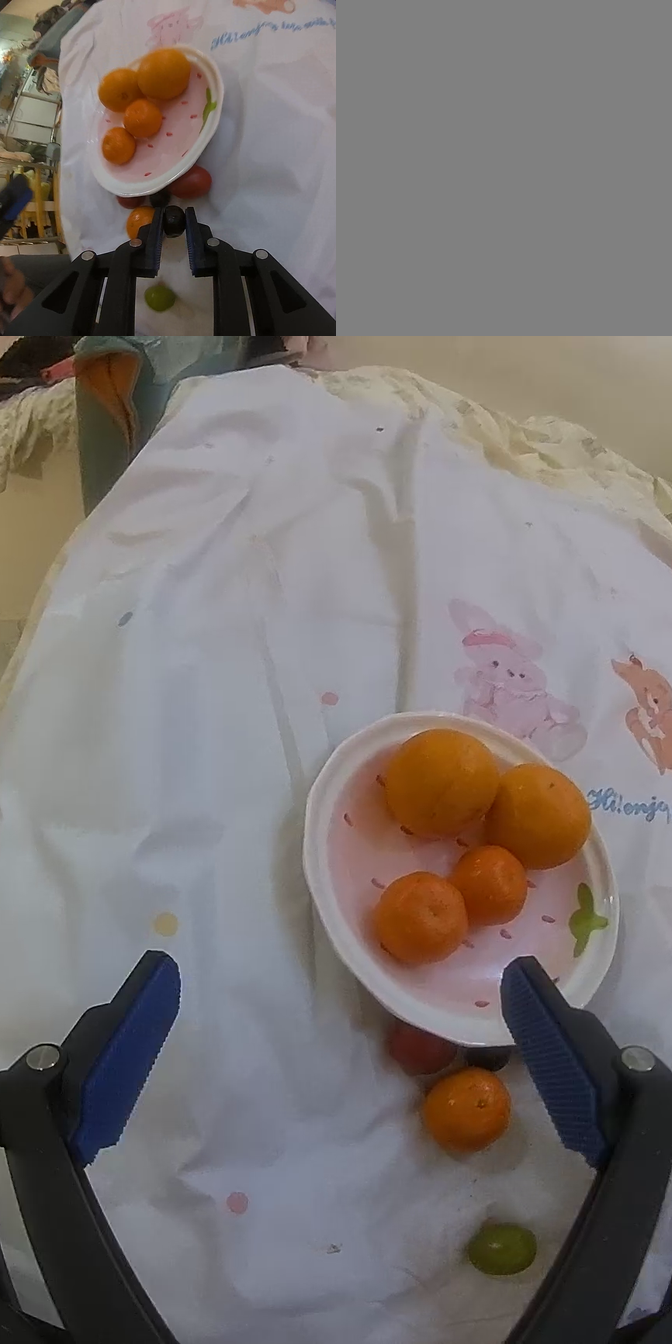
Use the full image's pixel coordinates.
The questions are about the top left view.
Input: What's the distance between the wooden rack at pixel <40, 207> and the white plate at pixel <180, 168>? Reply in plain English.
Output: Best guess: 1583 millimetres.
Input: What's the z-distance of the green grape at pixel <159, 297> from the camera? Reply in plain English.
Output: About 117 millimetres from the camera.
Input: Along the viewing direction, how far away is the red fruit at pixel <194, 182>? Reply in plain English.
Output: Close to 130 millimetres.
